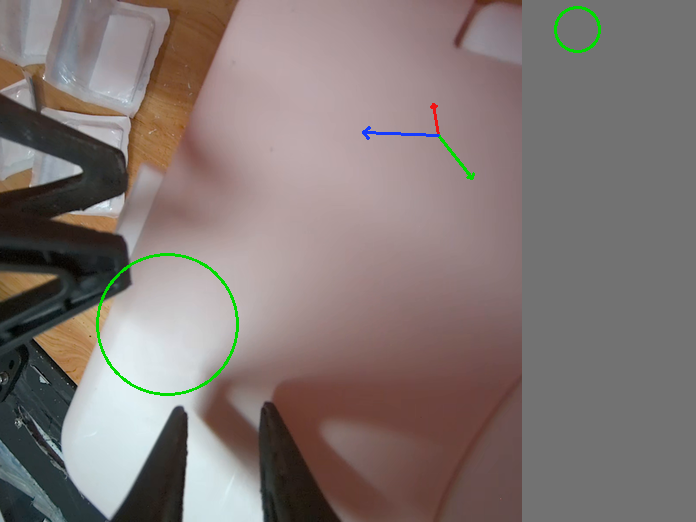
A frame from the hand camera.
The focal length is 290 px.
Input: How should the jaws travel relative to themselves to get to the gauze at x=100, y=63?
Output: 0.130 m left, 0.118 m up and 0.284 m forward
